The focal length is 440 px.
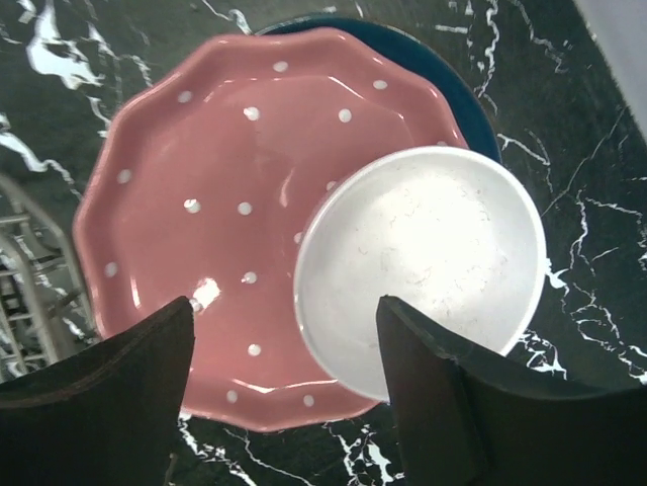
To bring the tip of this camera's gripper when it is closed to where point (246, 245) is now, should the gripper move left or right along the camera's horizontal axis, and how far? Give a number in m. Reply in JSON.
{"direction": "left", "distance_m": 0.020}

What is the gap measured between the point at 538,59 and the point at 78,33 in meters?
0.247

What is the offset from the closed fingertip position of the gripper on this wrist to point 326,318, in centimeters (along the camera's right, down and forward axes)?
(2.0, 1.4, 4.6)

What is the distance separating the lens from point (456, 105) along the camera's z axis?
0.722ft

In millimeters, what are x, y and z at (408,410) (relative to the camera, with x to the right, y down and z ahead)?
(22, 43, 114)

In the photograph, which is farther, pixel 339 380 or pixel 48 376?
pixel 339 380

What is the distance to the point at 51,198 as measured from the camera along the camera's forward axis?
0.803ft

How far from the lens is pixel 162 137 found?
19.2cm

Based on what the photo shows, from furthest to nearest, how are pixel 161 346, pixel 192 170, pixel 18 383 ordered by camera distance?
pixel 192 170 > pixel 161 346 > pixel 18 383

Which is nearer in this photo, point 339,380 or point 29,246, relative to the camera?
point 339,380

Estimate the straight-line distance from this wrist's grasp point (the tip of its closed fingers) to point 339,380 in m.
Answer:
0.058

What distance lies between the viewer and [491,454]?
69 mm

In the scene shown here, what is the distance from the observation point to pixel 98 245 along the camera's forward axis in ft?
0.622

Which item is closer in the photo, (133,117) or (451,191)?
(133,117)

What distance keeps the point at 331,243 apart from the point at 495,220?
77 millimetres

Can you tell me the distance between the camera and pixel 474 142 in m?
0.226

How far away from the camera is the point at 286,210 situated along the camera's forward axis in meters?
0.214

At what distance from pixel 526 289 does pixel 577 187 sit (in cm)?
10.2

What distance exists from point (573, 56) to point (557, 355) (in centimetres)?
18.5

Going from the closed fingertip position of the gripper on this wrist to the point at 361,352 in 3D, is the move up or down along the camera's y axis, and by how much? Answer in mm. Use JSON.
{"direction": "down", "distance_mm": 30}

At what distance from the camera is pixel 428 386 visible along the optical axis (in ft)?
0.321

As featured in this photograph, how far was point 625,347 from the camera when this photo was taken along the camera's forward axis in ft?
0.991

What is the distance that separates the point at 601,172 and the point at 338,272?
0.567 feet

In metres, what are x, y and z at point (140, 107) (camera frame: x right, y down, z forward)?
(-0.077, -0.056, 0.178)

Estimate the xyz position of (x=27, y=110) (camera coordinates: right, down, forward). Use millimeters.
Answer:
(-164, -73, 230)

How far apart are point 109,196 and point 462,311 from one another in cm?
17.5

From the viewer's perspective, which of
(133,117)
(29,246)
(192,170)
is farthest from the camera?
(29,246)
